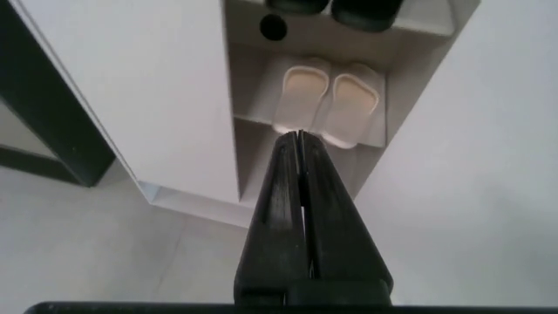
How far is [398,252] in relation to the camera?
76.7cm

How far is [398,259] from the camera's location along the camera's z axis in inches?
29.93

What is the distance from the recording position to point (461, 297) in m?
0.714

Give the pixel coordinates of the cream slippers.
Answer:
(352, 108)

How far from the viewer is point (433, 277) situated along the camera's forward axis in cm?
73.2

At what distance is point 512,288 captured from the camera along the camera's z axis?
0.716 metres

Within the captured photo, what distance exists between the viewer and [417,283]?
0.727 metres
